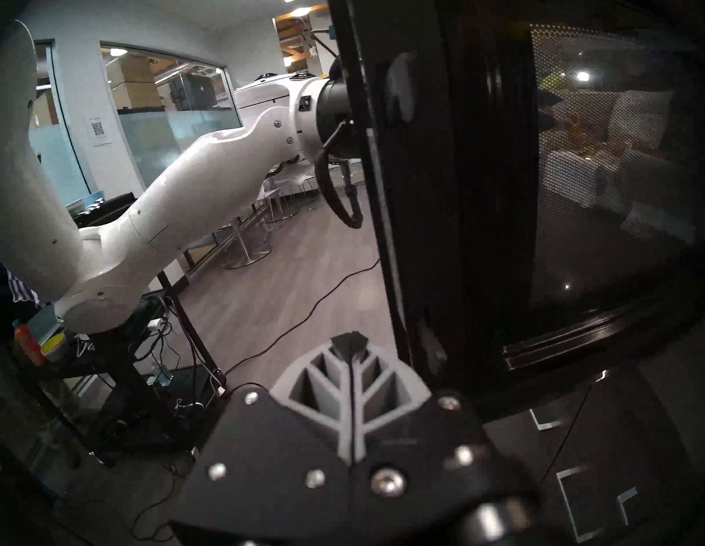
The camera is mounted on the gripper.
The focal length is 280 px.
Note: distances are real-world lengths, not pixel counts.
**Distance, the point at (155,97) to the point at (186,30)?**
The distance is about 1.262 metres.

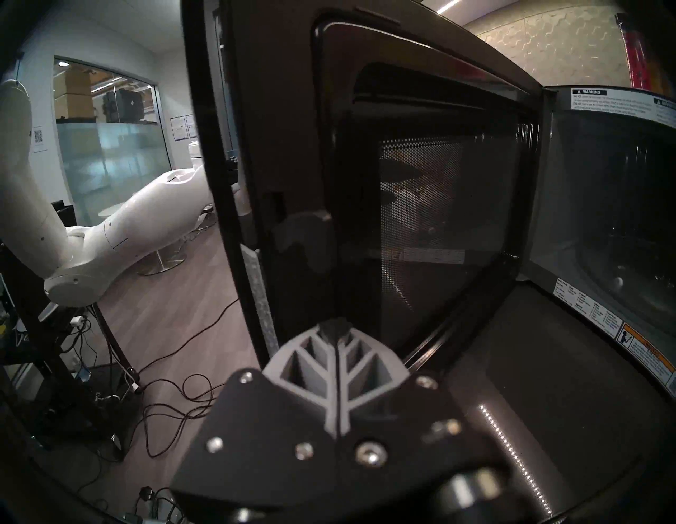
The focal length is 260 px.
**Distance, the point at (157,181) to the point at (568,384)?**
The distance is about 0.540 metres.

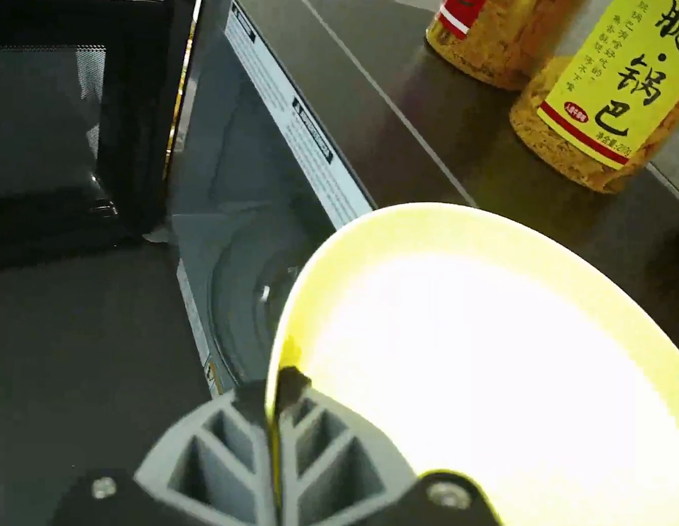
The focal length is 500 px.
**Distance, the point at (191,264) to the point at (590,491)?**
The distance is about 0.402 metres.

